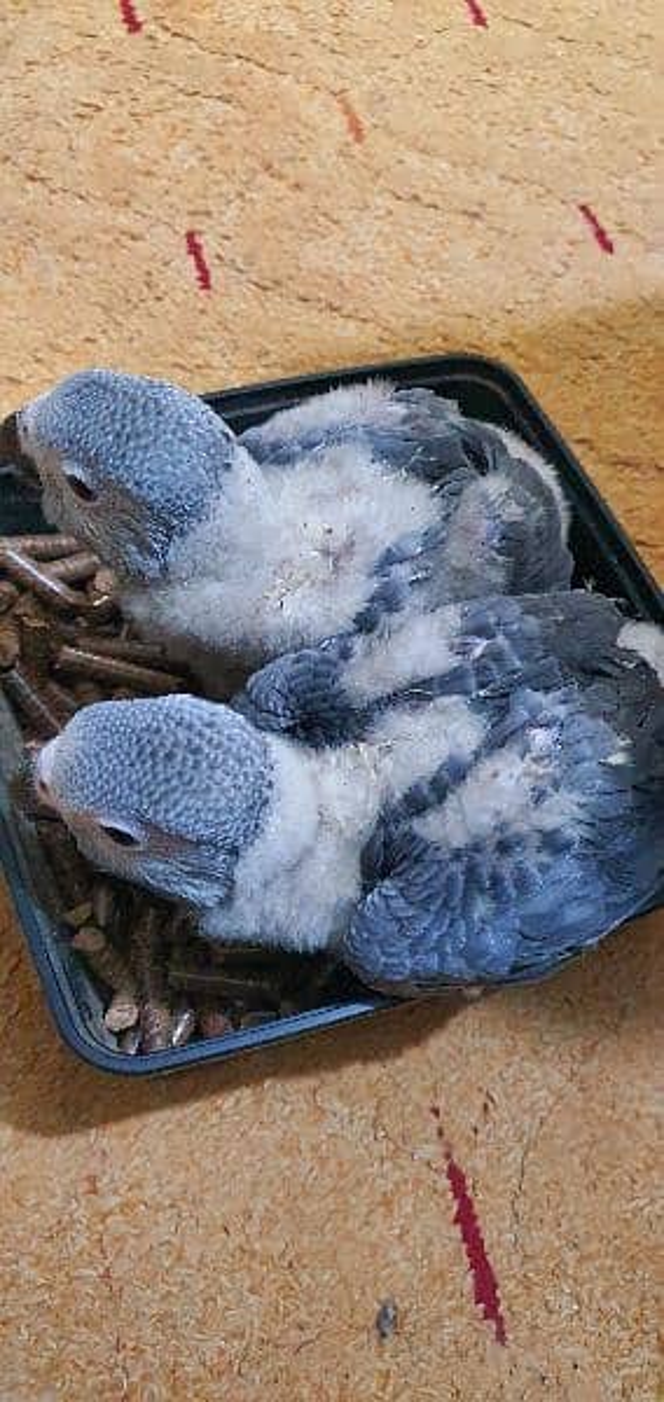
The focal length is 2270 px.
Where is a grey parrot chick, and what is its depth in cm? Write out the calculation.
Pixel: (291, 510)
Opposite edges: (47, 491), (566, 529)
Apparent span = √((566 − 47)² + (529 − 491)²) = 520 px
True span ≈ 10.3 cm
Distance = focal length × true span / apparent span = 2270 × 10.3 / 520 = 45.0 cm
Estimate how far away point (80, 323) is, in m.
0.580
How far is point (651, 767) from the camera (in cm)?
43.3
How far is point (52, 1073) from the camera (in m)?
0.477
